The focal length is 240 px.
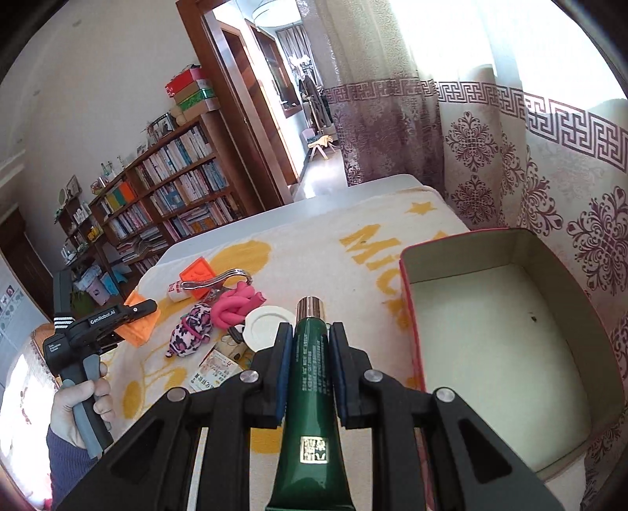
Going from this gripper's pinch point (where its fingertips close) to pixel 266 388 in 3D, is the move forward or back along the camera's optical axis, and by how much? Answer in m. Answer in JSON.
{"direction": "back", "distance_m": 0.056}

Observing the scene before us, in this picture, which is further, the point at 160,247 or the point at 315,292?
the point at 160,247

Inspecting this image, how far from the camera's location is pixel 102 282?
2.22 meters

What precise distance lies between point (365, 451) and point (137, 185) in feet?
6.70

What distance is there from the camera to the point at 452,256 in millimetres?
239

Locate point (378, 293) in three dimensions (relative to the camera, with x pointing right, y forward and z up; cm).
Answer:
(8.4, 28.3, -3.0)

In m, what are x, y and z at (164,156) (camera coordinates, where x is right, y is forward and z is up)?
(-0.992, 1.308, 0.768)

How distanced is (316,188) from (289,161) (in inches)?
17.40

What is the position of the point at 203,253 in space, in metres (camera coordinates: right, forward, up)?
(-0.264, 0.561, 0.037)

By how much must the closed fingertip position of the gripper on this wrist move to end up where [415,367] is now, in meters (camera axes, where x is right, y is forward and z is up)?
(0.087, 0.045, -0.046)

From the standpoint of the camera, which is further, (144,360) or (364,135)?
(364,135)

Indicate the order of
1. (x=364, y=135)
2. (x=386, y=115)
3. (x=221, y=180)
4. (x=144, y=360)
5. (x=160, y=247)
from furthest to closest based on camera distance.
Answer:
(x=160, y=247)
(x=221, y=180)
(x=364, y=135)
(x=386, y=115)
(x=144, y=360)

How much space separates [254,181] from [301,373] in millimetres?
1651

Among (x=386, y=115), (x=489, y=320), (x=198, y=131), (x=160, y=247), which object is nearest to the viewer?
(x=489, y=320)

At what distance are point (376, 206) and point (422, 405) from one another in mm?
425

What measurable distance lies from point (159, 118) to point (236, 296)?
162.5 cm

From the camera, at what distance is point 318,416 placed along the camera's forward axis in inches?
2.74

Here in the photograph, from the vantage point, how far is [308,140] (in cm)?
332.0

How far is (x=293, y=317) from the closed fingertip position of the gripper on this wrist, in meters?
0.14

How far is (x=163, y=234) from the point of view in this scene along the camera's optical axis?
1699mm

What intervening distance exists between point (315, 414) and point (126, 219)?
2343 mm

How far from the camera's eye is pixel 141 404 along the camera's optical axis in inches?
9.65

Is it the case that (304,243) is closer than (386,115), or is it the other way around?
(304,243)

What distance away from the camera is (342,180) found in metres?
2.51

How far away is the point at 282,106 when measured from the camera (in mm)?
2584

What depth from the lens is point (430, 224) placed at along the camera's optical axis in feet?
1.15

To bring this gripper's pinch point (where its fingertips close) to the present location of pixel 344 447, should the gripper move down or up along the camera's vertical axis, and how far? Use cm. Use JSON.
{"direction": "down", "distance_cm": 11.3}
